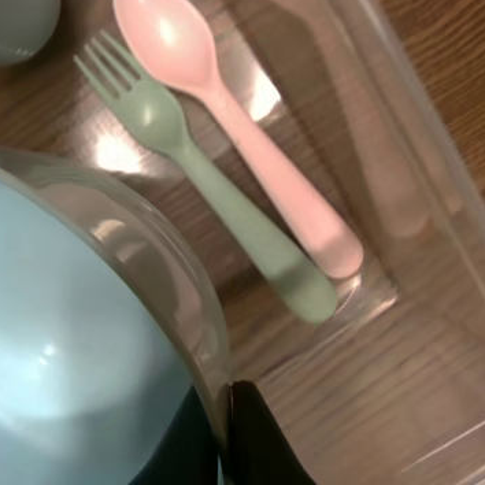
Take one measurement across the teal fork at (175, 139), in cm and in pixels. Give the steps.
True span: about 16.6 cm
Opposite edges: (88, 44), (332, 312)
Apparent span = sqrt((332 - 88)^2 + (312 - 44)^2) = 362 px
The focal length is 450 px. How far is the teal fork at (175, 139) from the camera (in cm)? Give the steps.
Distance = focal length * true span / apparent span = 450 * 16.6 / 362 = 20.6 cm
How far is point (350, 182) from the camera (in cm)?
20.8
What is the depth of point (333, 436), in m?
0.234
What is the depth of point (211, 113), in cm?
19.8
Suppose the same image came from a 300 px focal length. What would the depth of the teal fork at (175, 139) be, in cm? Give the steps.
Distance = focal length * true span / apparent span = 300 * 16.6 / 362 = 13.8 cm
